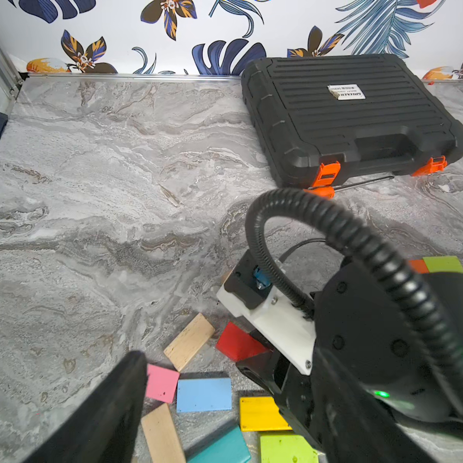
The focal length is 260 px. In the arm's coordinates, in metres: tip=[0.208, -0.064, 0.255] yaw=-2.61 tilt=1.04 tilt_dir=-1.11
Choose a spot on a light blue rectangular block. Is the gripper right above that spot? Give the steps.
Light blue rectangular block: pixel (201, 394)
Going straight down, the gripper lands at: (206, 386)
Gap right in the image: about -0.005 m
Gap up in the image: about -0.007 m
Image right, in the arm's axes = (cos(yaw), sin(yaw)) = (cos(-2.61), sin(-2.61)) = (-0.862, -0.507)
Image up, in the arm's axes = (-sin(yaw), cos(yaw)) = (0.507, -0.862)
Move = gap right * image right + gap up * image up = -0.005 * (-0.862, -0.507) + (-0.007) * (0.507, -0.862) = (0.001, 0.009) m
New position = tip + move = (0.208, -0.064) + (0.001, 0.009) = (0.209, -0.055) m
Distance to move = sqrt(0.001^2 + 0.009^2) = 0.009 m
Lined up (within 0.02 m)? 0.009 < 0.02, so yes
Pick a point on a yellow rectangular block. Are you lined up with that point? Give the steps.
Yellow rectangular block: pixel (260, 415)
Going straight down, the gripper lands at: (206, 386)
Gap right in the image: about 0.060 m
Gap up in the image: about -0.026 m
Image right, in the arm's axes = (cos(yaw), sin(yaw)) = (cos(-2.61), sin(-2.61)) = (-0.862, -0.507)
Image up, in the arm's axes = (-sin(yaw), cos(yaw)) = (0.507, -0.862)
Move = gap right * image right + gap up * image up = 0.060 * (-0.862, -0.507) + (-0.026) * (0.507, -0.862) = (-0.065, -0.008) m
New position = tip + move = (0.208, -0.064) + (-0.065, -0.008) = (0.143, -0.072) m
Distance to move = sqrt((-0.065)^2 + (-0.008)^2) = 0.065 m
Lined up (within 0.02 m)? 0.065 >= 0.02, so no
